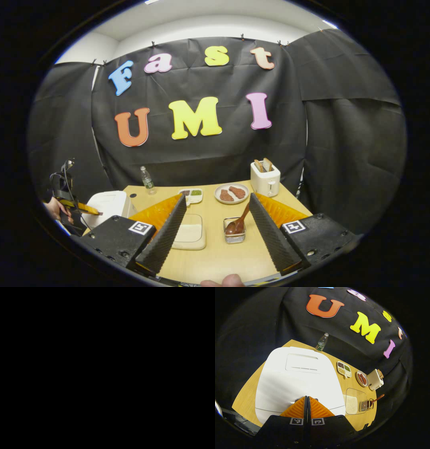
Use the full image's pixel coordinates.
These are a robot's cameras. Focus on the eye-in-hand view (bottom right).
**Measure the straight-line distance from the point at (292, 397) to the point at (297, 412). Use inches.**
2.1 inches.

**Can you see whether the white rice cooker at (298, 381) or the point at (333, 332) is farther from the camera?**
The point at (333, 332).

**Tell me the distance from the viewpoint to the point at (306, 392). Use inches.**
5.8 inches.

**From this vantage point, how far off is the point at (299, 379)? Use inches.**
6.4 inches.

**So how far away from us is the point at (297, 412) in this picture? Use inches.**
3.2 inches.

